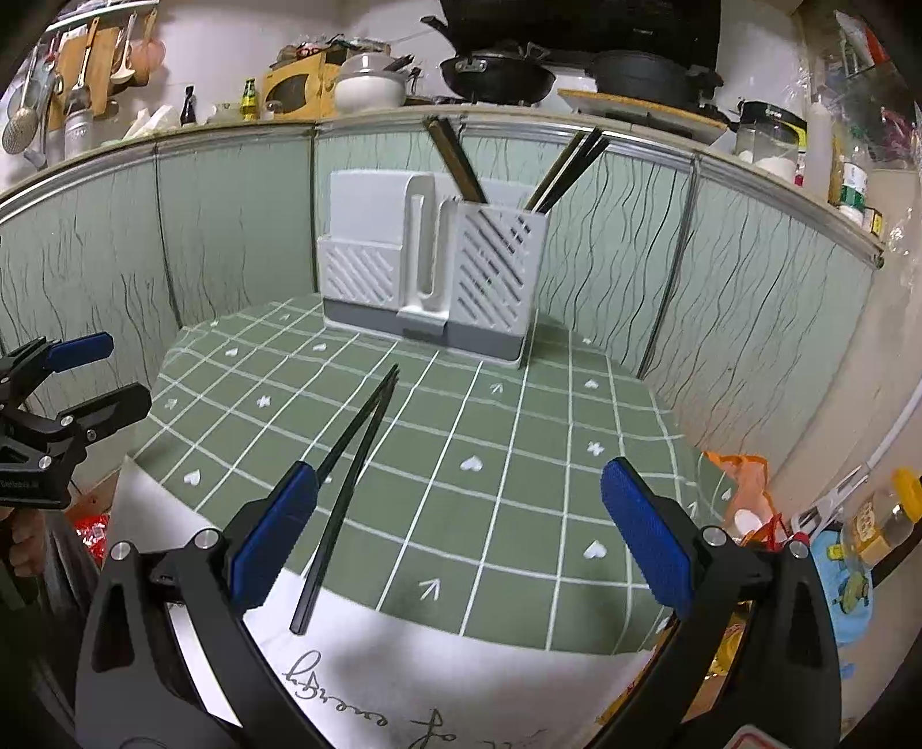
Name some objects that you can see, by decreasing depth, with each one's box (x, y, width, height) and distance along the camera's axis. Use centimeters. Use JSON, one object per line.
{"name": "black cooking pot", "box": [421, 16, 134, 89], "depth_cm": 66.2}
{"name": "white utensil holder", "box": [318, 183, 229, 182], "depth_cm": 33.2}

